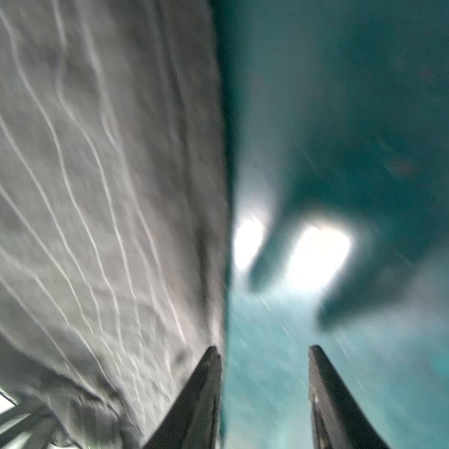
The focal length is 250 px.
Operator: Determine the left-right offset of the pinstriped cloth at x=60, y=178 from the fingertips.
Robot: Left by 7.1 cm
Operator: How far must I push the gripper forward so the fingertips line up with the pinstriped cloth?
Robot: 2.8 cm
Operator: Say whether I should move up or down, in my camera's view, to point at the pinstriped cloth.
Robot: Up
